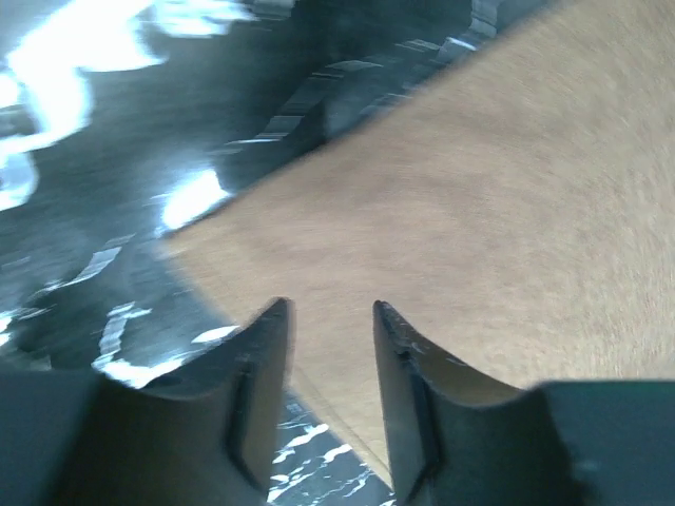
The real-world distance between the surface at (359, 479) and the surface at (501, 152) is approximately twenty-seven centimetres.
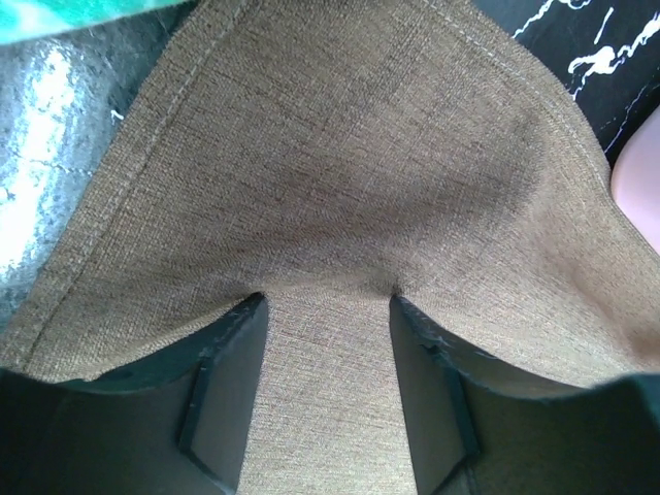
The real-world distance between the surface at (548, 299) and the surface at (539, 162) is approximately eight centimetres.
